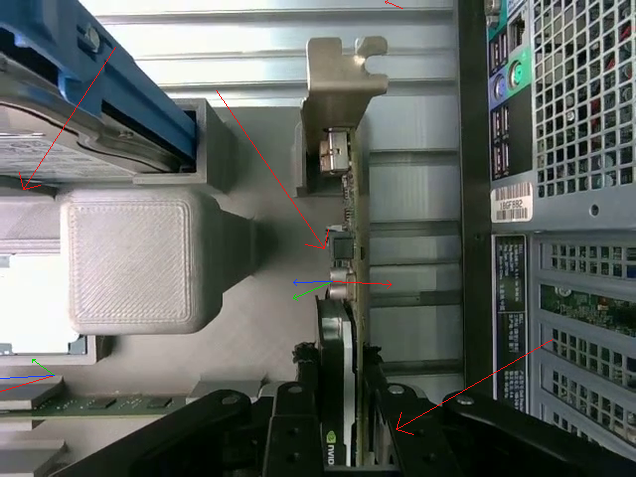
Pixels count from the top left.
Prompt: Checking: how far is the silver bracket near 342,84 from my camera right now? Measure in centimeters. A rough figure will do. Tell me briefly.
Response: Around 10 cm.

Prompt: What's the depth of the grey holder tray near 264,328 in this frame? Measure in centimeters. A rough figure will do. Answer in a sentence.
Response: It's 21 cm away.

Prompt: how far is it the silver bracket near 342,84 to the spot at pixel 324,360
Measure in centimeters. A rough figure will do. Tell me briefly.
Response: About 9 cm, straight-line.

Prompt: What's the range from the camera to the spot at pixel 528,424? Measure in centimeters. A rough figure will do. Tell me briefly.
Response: 9 cm from the camera.

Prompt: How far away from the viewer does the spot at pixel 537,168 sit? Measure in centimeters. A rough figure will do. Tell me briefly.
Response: 16 cm from the camera.

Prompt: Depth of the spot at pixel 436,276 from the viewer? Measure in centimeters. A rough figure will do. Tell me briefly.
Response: Roughly 22 cm from the viewpoint.

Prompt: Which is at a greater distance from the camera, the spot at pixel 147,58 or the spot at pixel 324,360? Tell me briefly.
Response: The spot at pixel 147,58.

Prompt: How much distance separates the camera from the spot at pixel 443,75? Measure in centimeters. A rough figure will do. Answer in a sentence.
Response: The spot at pixel 443,75 sits about 22 cm away.

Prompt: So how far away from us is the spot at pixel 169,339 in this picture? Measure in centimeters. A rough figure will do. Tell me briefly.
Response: Around 21 cm.

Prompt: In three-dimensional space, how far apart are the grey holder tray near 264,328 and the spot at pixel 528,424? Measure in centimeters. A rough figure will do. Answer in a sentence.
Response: It comes to 15 cm.

